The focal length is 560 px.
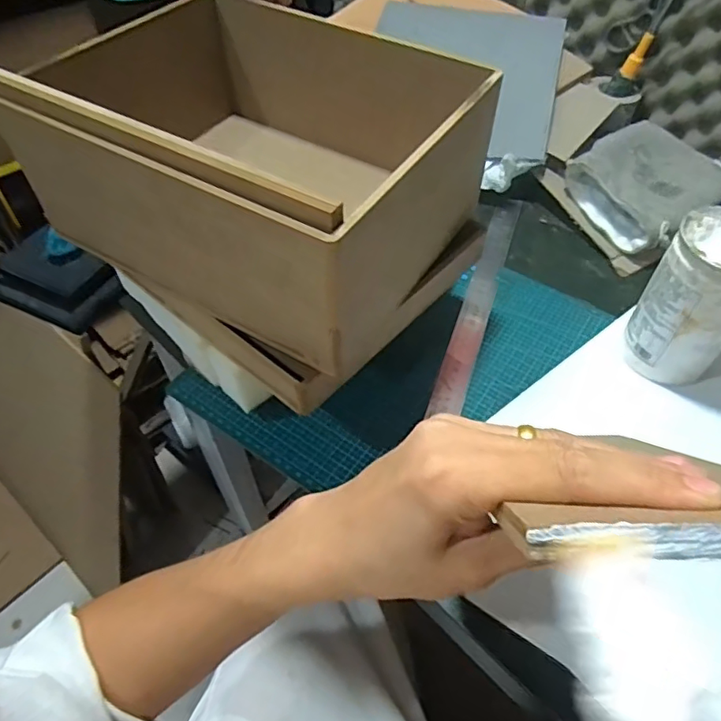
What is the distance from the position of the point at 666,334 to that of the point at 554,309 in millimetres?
110

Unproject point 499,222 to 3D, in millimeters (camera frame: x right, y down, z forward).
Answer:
(153, -151, 601)

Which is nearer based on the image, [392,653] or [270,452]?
[270,452]

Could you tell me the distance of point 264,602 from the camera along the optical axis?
0.853 ft

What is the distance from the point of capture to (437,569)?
213 mm

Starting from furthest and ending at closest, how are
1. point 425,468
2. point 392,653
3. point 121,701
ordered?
1. point 392,653
2. point 121,701
3. point 425,468

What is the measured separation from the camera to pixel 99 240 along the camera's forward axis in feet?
1.228

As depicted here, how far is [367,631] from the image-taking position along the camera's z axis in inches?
23.60

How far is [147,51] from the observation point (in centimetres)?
42.2

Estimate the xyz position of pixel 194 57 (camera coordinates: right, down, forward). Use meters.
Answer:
(-0.136, -0.248, 0.456)

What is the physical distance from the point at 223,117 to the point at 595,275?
0.389 m

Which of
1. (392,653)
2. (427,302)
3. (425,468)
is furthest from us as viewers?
(392,653)

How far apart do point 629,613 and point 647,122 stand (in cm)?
67.3

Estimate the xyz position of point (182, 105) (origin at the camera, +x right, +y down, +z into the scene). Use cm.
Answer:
(-15.1, -21.8, 47.5)

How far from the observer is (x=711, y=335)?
1.357 feet

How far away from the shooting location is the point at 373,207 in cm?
27.7

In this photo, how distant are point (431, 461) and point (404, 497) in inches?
0.75

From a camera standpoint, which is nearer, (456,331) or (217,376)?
(217,376)

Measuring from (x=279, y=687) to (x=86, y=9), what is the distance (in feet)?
2.764

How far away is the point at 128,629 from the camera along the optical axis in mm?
299

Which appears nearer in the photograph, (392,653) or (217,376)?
(217,376)

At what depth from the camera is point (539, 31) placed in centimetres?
67.1

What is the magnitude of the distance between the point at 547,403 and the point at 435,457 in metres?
0.290
